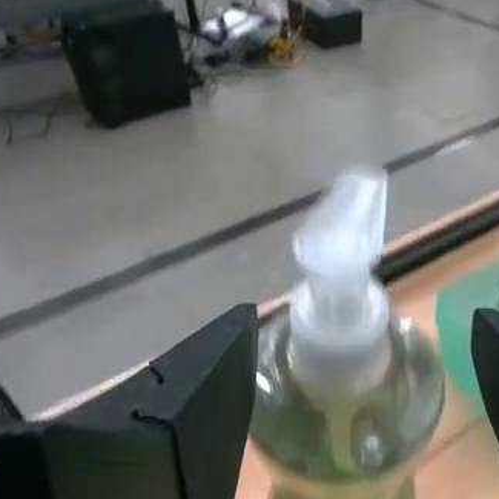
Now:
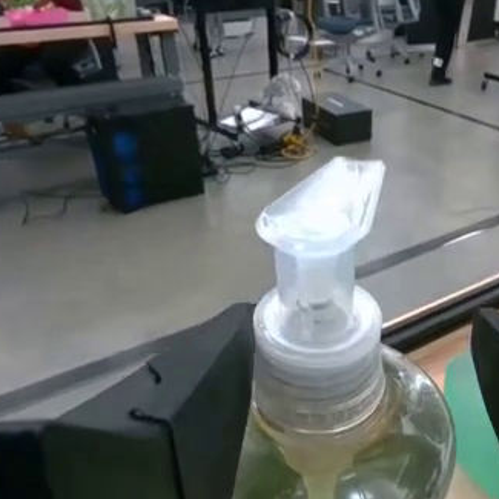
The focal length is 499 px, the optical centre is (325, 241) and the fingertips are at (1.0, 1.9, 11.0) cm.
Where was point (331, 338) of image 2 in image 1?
[349, 328]
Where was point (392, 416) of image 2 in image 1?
[396, 373]
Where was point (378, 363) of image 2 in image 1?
[386, 337]
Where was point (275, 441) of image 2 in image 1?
[304, 394]
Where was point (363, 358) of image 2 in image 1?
[375, 339]
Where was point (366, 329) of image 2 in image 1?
[376, 314]
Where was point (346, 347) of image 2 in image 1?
[361, 333]
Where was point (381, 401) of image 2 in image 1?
[388, 365]
